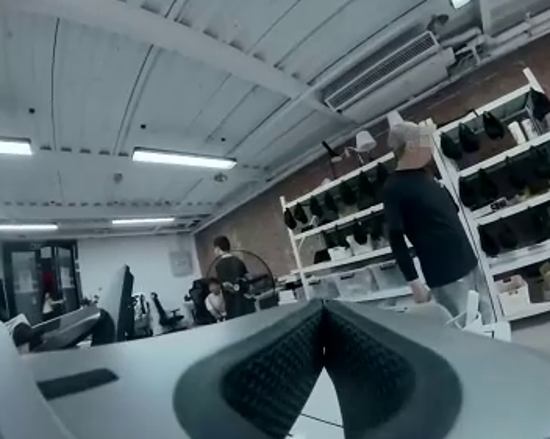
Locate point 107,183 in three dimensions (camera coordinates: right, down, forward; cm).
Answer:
(-296.8, -54.5, 383.9)

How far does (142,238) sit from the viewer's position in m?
6.069

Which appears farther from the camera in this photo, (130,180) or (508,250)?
(130,180)

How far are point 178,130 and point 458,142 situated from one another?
318.8 centimetres

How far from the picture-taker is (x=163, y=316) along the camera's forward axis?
6.155 meters

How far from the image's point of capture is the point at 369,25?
5.408 ft

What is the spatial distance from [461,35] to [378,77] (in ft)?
3.437

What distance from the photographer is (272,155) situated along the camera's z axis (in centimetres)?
422.9

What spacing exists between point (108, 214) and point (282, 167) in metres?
3.843

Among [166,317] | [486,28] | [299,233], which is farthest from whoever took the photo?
[166,317]

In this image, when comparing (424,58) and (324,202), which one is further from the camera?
(324,202)

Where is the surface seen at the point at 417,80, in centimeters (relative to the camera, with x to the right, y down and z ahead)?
(155.7, -155.1, 203.4)

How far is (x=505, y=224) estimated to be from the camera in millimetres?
1389

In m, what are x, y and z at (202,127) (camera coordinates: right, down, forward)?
(-0.981, -1.175, 2.956)

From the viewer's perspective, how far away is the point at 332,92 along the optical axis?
2.497 metres

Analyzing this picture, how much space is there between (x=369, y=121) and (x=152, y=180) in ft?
12.476

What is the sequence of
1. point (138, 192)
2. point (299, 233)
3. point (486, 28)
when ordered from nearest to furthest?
point (486, 28) < point (299, 233) < point (138, 192)

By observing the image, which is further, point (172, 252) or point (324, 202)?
point (172, 252)

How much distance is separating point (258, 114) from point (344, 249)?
2023mm

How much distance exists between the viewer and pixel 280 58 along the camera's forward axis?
201.4 centimetres

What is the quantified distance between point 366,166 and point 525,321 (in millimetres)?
2254

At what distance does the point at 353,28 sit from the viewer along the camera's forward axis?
1685mm

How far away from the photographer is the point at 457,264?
3.405ft
